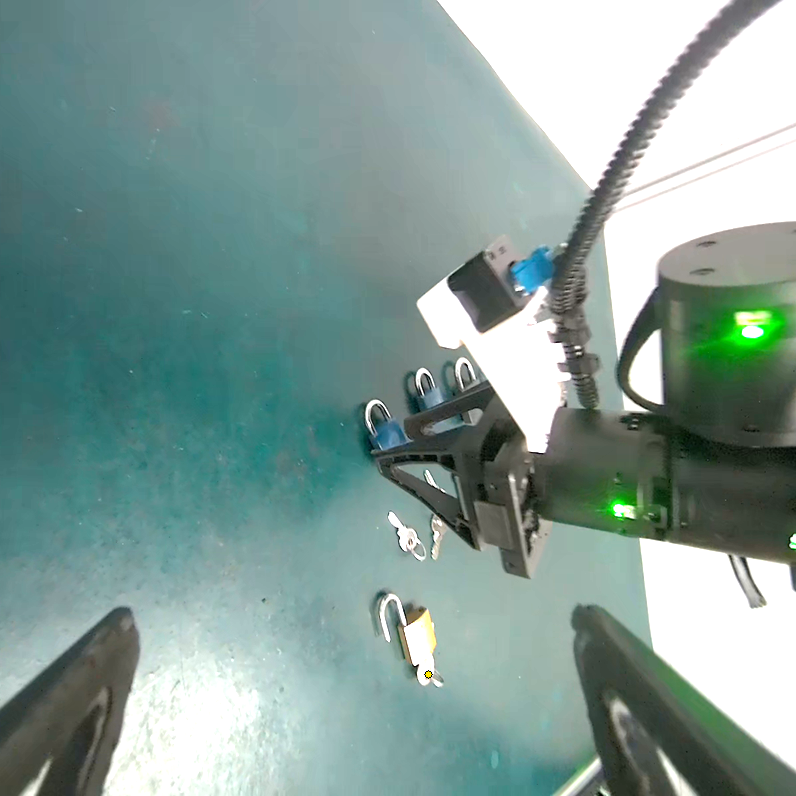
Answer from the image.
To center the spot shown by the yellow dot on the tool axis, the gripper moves 5.5 centimetres to the right and 22.0 centimetres down.
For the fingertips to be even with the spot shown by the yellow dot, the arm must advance 12.9 centimetres.
